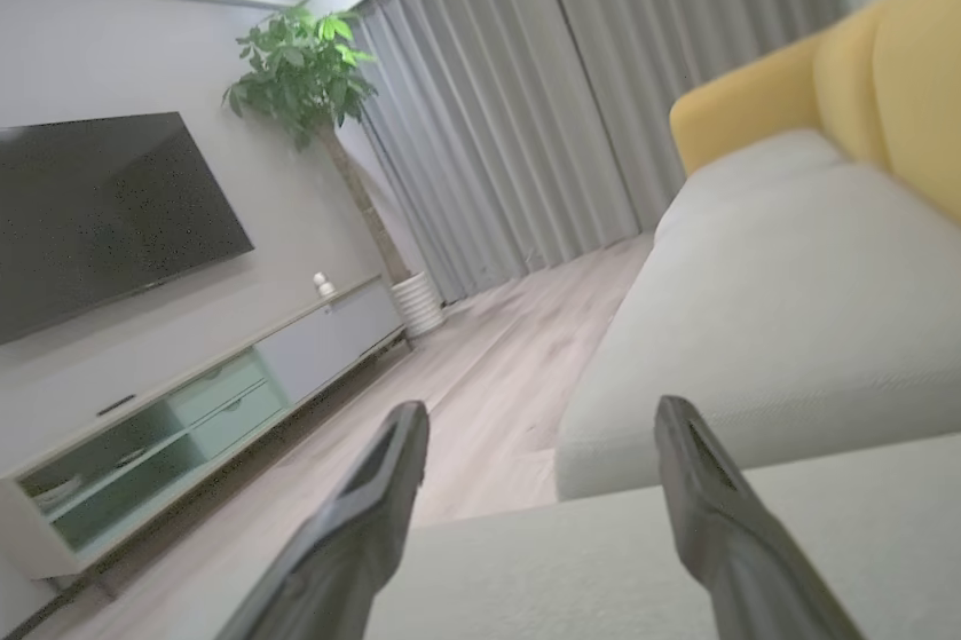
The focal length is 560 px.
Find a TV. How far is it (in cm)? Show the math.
Position in the image: (68, 213)
Endpoints: (30, 126), (99, 306)
Size in pixels = sqrt((99 - 30)**2 + (306 - 126)**2) = 193 px
True size ~ 74.3 cm
Distance = focal length * true size / size in pixels = 560 * 74.3 / 193 = 215.6 cm
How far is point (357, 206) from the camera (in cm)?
371.6
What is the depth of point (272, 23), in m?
3.09
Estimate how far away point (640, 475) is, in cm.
63.6
